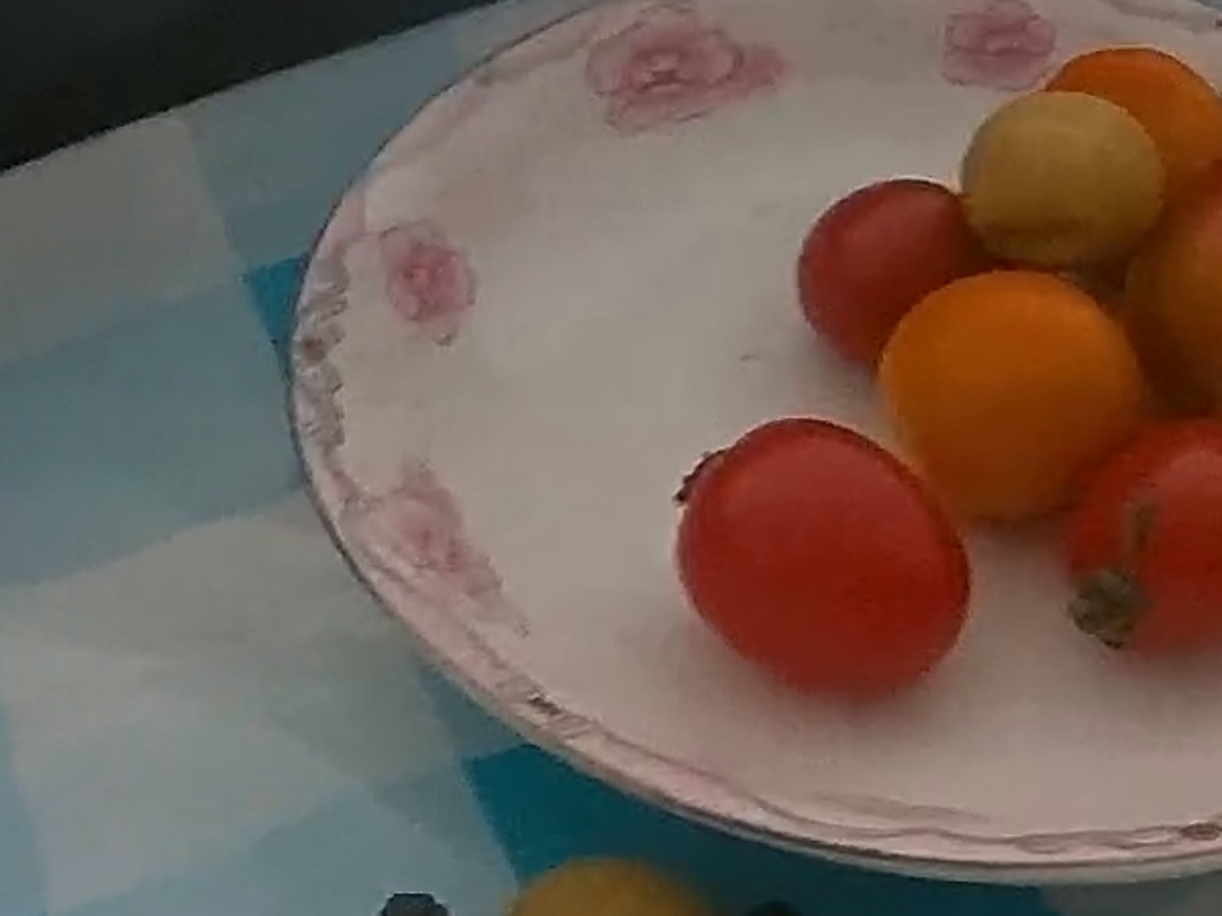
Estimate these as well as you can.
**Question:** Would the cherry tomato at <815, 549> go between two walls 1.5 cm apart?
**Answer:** no

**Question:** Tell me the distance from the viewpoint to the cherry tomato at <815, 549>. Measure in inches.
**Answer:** around 6.8 in

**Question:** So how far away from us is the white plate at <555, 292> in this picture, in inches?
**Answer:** around 9.0 in

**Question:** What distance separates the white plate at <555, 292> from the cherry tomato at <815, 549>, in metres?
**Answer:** around 0.077 m

